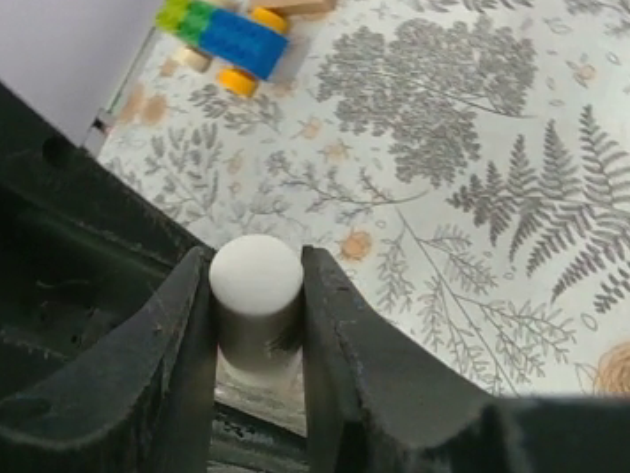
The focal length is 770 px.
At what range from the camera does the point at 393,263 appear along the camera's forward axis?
44.5 cm

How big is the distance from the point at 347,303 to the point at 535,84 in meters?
0.338

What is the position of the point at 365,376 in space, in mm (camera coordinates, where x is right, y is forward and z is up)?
(5, 83, -15)

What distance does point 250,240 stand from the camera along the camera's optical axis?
12.9 cm

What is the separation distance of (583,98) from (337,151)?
15.5 cm

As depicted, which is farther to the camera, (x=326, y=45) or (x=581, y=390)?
(x=326, y=45)

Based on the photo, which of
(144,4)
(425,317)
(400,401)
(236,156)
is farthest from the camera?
(144,4)

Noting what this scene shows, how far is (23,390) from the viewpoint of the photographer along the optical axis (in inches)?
3.14

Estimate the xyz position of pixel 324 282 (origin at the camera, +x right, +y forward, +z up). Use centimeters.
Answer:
(0.1, 12.6, -0.7)

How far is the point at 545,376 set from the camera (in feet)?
1.243

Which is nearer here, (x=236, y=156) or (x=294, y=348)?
(x=294, y=348)

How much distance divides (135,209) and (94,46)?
0.598 m

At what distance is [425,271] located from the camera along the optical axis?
1.419ft

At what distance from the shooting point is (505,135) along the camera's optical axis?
1.381 feet

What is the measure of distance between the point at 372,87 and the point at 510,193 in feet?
0.403

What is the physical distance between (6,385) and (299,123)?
1.465 ft

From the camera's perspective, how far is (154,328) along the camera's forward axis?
0.106 metres

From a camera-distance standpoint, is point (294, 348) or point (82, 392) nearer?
point (82, 392)

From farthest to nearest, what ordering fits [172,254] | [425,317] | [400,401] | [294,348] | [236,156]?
[236,156]
[425,317]
[172,254]
[294,348]
[400,401]

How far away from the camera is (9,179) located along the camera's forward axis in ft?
0.491

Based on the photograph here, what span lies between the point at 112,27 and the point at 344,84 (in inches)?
12.50

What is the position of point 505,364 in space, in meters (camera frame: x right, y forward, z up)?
(0.093, 0.392, -0.062)

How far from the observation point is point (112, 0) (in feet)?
2.299
